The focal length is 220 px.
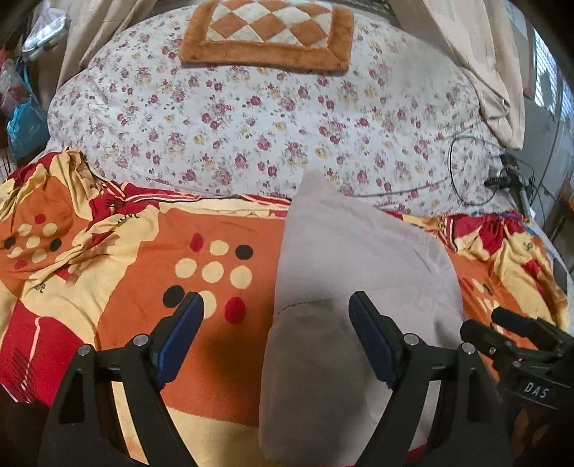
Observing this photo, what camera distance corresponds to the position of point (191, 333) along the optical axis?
9.0 centimetres

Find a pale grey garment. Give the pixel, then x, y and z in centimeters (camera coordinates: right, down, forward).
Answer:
(341, 287), at (5.6, 4.5, 18.2)

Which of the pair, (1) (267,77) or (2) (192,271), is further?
(1) (267,77)

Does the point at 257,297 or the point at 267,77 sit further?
the point at 267,77

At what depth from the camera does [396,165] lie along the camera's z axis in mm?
444

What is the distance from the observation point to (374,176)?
17.45 inches

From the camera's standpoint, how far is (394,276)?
0.194m

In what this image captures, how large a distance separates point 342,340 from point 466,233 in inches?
18.90

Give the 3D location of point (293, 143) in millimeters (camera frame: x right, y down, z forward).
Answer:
(35, -188, 426)

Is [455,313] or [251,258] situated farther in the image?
[251,258]

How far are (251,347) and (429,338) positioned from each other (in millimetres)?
166

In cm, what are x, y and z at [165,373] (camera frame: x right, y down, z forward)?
(-4.0, 5.0, 6.1)

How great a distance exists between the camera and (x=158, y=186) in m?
0.435

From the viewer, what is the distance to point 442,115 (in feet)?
1.401

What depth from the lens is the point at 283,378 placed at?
0.130m

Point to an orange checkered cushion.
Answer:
[269, 32]

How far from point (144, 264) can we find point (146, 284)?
0.035 meters

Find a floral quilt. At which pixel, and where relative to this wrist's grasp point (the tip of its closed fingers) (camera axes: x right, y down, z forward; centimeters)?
(250, 119), offset (-5.5, -28.0, 29.1)

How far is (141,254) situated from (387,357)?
313 mm

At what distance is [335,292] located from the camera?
0.178m
